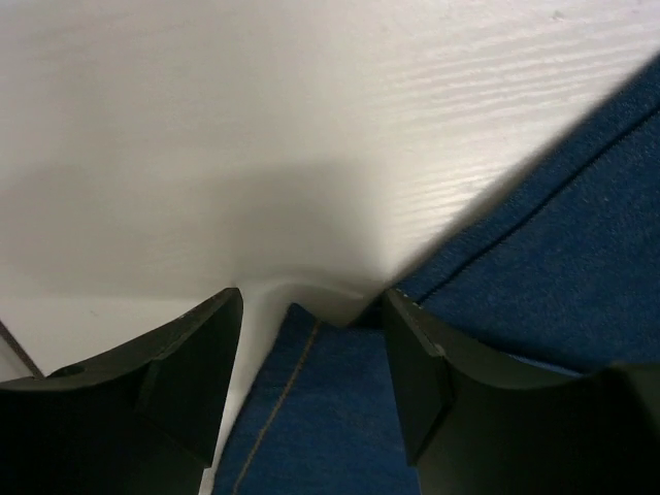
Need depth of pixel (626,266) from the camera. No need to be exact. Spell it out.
fourteen centimetres
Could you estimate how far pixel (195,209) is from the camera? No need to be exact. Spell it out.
thirteen centimetres
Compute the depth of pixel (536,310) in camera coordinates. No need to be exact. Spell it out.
fifteen centimetres
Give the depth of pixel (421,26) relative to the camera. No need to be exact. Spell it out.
eleven centimetres
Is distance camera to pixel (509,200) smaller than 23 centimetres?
yes
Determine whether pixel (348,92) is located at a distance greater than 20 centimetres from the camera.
no
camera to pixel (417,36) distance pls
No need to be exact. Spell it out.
eleven centimetres
